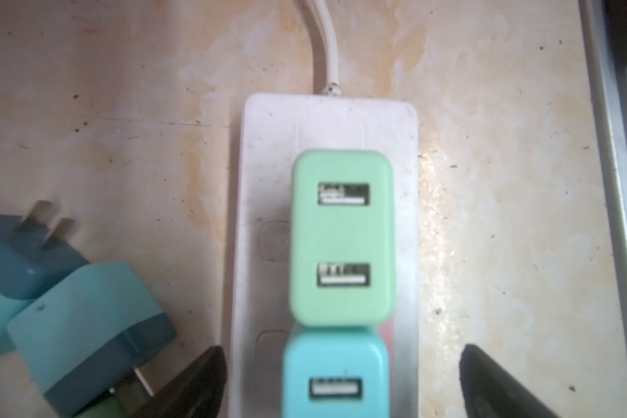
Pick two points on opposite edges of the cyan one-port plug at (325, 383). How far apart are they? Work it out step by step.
Real span: about 2.5 cm
Edge pixels: (282, 383), (389, 383)
Apparent span = 389 - 282 = 107 px
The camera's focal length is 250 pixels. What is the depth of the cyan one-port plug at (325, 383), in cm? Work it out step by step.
Depth = focal length * real span / apparent span = 250 * 2.5 / 107 = 5.8 cm
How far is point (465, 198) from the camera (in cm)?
14.1
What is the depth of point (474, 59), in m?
0.147
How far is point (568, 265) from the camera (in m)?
0.141
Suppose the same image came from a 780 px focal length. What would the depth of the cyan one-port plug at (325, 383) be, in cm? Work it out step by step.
Depth = focal length * real span / apparent span = 780 * 2.5 / 107 = 18.2 cm
